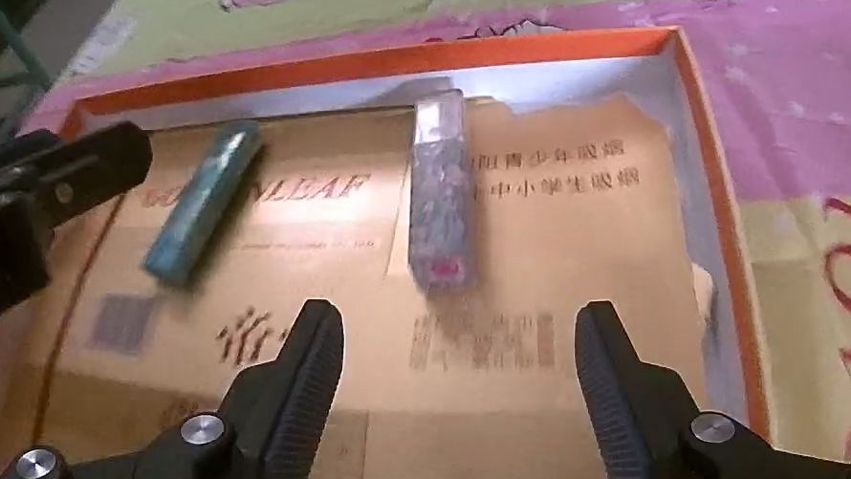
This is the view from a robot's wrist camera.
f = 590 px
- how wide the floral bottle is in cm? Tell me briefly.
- Maybe 2.2cm.
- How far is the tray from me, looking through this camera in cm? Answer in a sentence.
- The depth is 18.2cm.
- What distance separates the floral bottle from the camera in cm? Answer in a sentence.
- The depth is 19.3cm.
